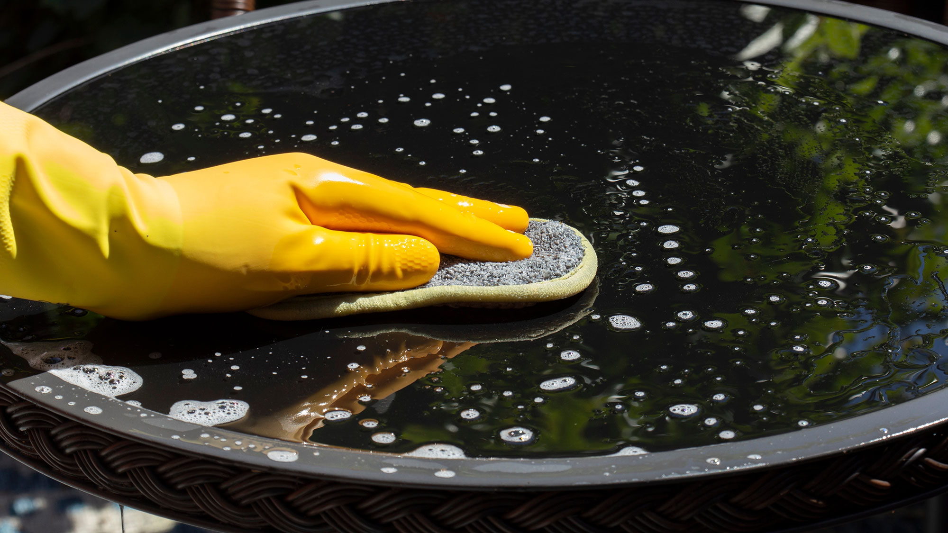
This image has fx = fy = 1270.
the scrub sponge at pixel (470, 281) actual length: 17 centimeters.
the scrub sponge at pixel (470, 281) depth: 63 centimeters.
